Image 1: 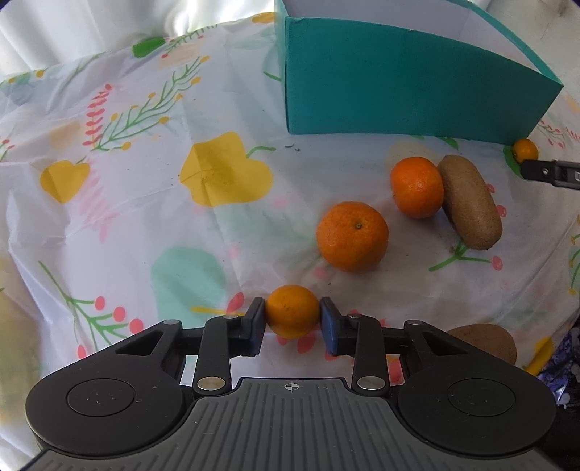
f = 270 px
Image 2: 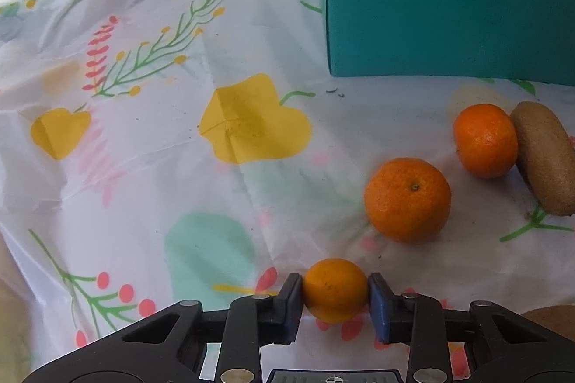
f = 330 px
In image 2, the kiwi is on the right.
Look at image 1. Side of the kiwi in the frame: right.
